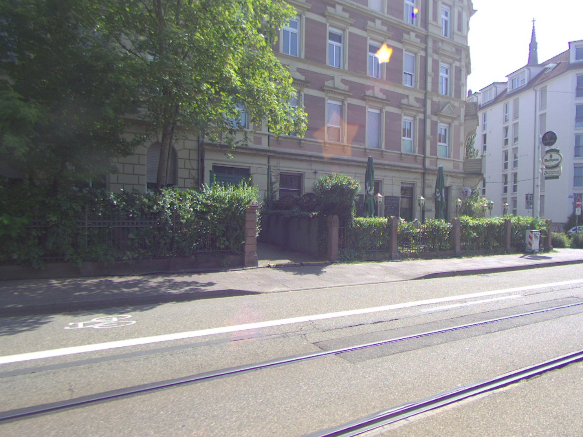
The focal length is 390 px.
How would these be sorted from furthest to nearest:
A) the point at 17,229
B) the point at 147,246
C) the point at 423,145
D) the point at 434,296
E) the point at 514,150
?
the point at 514,150 → the point at 423,145 → the point at 147,246 → the point at 17,229 → the point at 434,296

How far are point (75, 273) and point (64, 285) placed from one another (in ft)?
4.12

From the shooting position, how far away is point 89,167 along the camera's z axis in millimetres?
9307

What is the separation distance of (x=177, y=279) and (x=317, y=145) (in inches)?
483

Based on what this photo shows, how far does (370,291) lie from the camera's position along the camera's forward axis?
26.3 feet

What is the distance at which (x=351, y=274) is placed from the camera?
406 inches

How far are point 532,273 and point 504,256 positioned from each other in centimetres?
363

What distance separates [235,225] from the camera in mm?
10941

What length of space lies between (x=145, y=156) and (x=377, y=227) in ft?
30.8

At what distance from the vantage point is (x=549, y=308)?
6.31 m

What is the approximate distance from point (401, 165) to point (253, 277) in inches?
582

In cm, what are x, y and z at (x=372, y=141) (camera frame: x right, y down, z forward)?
(444, -404, 2107)

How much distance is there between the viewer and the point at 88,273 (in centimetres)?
887

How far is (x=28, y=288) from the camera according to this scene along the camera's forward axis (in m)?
7.30

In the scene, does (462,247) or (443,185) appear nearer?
(462,247)

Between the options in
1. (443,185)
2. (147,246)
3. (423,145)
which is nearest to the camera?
(147,246)

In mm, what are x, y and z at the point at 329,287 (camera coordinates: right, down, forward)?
(864, 1483, 8638)

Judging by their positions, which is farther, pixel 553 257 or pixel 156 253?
pixel 553 257

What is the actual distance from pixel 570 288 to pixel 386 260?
529 centimetres

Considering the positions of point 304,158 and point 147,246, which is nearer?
point 147,246

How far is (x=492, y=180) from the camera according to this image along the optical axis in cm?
4625

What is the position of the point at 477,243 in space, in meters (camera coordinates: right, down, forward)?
(7.98, 1.02, 16.24)

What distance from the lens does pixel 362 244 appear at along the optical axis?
1326cm
